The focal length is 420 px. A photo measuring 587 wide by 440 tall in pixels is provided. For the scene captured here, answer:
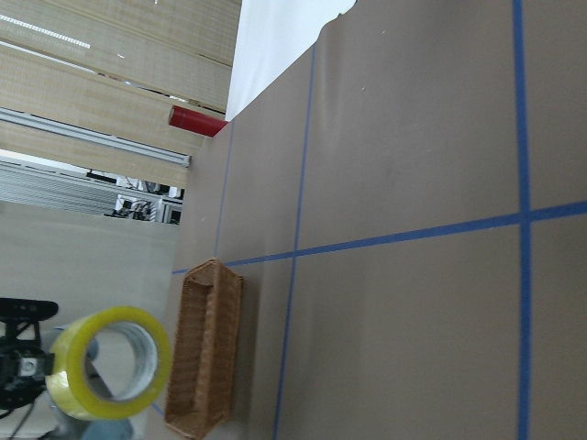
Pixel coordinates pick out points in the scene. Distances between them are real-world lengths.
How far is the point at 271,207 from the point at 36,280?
1.282m

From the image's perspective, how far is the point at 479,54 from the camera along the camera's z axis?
0.443 metres

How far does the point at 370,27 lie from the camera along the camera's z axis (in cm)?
62.9

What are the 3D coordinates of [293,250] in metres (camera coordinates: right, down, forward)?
(0.000, 0.054, 0.705)

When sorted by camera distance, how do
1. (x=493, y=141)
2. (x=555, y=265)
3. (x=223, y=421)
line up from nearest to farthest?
(x=555, y=265) → (x=493, y=141) → (x=223, y=421)

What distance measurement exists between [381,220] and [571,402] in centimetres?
27.5

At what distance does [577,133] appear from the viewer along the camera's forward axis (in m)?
0.342

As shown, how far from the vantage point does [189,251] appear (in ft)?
4.053

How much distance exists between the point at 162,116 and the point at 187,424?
1318 mm

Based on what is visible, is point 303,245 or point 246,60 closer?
point 303,245

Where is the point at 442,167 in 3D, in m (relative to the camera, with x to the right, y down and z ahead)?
(0.162, -0.056, 0.459)

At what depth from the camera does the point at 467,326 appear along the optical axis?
39.8 centimetres

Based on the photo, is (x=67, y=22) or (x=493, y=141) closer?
(x=493, y=141)

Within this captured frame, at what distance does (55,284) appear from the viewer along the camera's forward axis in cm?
165.2

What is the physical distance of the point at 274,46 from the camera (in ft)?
3.455

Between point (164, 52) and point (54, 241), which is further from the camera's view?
point (164, 52)

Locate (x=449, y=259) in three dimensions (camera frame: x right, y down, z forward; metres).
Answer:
(0.158, 0.042, 0.429)

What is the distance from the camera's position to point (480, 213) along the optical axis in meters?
0.408

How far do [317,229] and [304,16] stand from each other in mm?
532

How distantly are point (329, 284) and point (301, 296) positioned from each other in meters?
0.076

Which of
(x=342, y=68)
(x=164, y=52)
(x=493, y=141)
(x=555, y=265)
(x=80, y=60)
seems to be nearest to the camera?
(x=555, y=265)

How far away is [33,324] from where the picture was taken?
0.535 metres

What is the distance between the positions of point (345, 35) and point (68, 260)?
1480 millimetres
